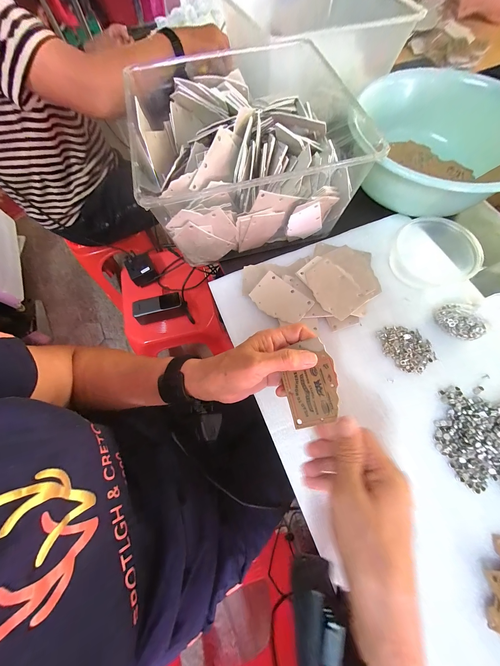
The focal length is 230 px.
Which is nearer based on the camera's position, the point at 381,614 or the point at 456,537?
the point at 381,614

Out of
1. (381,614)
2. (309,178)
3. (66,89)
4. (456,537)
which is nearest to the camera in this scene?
(381,614)

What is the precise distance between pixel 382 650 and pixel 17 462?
256 millimetres

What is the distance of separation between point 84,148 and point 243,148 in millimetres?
582

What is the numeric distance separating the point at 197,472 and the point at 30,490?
0.673ft

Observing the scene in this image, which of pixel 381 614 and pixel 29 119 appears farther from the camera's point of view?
pixel 29 119

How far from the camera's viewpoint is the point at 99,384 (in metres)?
0.279

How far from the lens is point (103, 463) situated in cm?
21.7

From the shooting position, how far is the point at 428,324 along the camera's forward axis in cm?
33.3

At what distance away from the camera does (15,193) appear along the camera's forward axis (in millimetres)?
617

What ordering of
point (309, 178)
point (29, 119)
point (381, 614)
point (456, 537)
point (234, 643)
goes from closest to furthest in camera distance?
point (381, 614), point (456, 537), point (309, 178), point (29, 119), point (234, 643)

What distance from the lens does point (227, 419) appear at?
17.56 inches

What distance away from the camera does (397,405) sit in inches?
11.55

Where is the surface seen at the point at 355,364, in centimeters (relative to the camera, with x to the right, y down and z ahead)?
(14.7, 4.3, 31.7)

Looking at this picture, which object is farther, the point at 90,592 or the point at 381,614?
the point at 90,592

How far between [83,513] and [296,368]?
0.213 metres

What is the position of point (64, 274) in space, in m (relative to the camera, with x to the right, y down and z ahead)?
(-1.190, -0.372, 1.465)

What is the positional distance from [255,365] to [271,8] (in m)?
0.904

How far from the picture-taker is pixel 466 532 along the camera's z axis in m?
0.245

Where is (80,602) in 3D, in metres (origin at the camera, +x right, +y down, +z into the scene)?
(-0.115, 0.182, 0.154)

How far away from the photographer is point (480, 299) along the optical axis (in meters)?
0.301

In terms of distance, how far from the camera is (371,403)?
297 mm

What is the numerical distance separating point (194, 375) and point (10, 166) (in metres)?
0.781
